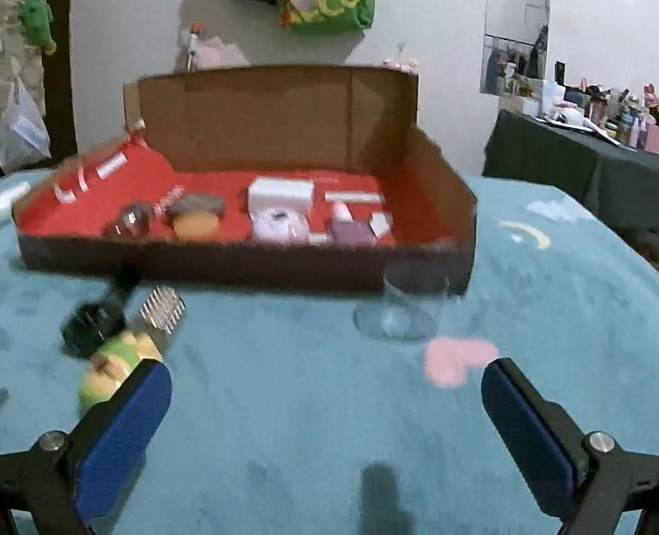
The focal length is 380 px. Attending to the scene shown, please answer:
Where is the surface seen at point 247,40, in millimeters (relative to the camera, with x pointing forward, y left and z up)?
(1214, 309, 854)

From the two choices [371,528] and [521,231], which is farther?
[521,231]

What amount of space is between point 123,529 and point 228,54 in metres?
1.490

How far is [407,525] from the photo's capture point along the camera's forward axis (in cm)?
12.0

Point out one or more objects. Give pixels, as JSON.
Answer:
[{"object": "clear glass", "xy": [408, 307]}]

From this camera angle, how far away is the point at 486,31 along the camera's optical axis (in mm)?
1167

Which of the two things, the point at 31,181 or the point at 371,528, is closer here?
the point at 371,528

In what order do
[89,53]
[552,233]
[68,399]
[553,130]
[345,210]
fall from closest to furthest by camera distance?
[68,399] → [345,210] → [552,233] → [553,130] → [89,53]

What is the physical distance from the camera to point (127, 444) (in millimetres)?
76

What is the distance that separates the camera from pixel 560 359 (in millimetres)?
197

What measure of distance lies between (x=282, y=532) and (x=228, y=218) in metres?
0.282

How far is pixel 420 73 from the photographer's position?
4.179 ft

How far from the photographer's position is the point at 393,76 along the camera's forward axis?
1.322 feet

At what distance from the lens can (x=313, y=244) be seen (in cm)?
22.3

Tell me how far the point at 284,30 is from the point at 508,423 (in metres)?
1.456

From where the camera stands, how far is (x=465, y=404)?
0.174 metres

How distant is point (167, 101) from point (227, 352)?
376 millimetres

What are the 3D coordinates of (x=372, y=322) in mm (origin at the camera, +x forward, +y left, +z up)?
(231, -26, -34)
